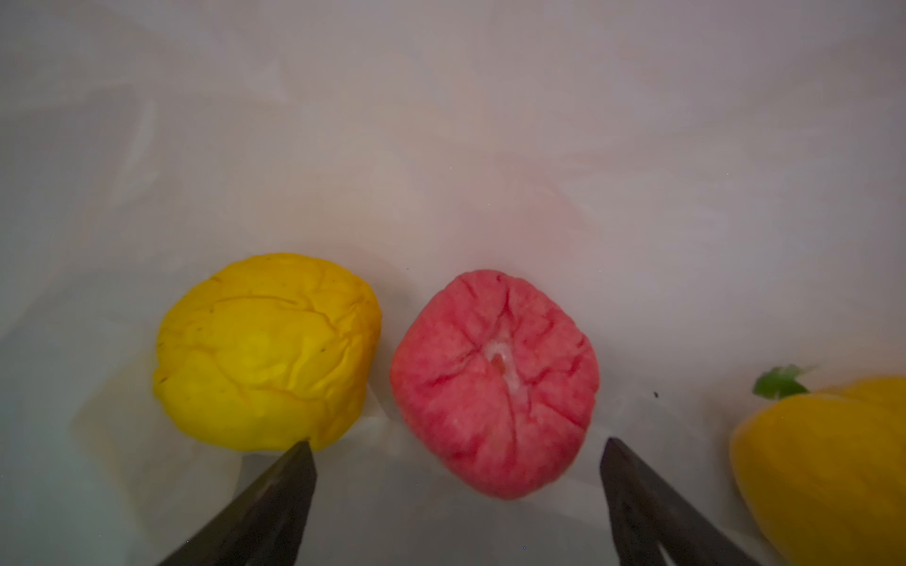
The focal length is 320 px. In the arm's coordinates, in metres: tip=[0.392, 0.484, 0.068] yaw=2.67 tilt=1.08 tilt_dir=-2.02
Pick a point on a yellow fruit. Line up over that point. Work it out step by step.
Yellow fruit: at (269, 337)
Going straight down, the gripper lands at: (451, 457)
Error right in the image ≈ -0.058 m
Error up in the image ≈ 0.031 m
Image right, in the arm's axes = (cos(yaw), sin(yaw)) = (cos(2.67), sin(2.67)) = (-0.891, 0.454)
Image up, in the arm's axes = (-sin(yaw), cos(yaw)) = (-0.454, -0.891)
Move = error right · image right + error up · image up = -0.058 · (-0.891, 0.454) + 0.031 · (-0.454, -0.891) = (0.038, -0.054) m
Target = tip + move = (0.392, 0.484) + (0.038, -0.054) = (0.430, 0.430) m
Distance to move = √(0.038² + (-0.054)²) = 0.066 m
Lined up before the move (within 0.02 m)? 0.066 ≥ 0.02, so no
